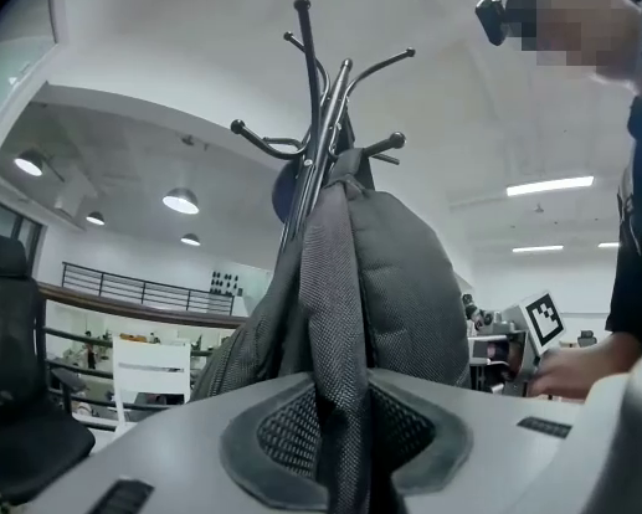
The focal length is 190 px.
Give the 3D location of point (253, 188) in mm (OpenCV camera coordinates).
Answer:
(-1251, -1289, 3373)

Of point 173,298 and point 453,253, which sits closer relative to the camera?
point 453,253

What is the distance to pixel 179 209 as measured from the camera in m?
2.274

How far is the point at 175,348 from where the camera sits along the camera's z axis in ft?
2.139

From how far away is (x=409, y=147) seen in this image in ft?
7.701

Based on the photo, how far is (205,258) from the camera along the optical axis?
16.914 ft

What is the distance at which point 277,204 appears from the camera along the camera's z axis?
295mm

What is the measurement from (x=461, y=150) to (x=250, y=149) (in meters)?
2.672

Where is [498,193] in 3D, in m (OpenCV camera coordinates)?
(2.947, -1.189, 2.316)

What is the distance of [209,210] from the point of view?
3.741m

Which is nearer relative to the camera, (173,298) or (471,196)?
(471,196)

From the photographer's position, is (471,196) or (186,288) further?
(186,288)

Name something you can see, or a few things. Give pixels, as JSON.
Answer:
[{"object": "mesh shoulder strap", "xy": [333, 332]}]

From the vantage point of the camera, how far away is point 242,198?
3556 millimetres

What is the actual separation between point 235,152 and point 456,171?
2.976 meters

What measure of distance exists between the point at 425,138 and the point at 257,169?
8.597 ft

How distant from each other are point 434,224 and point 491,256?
2.592 meters

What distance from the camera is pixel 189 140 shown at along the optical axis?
2.392m
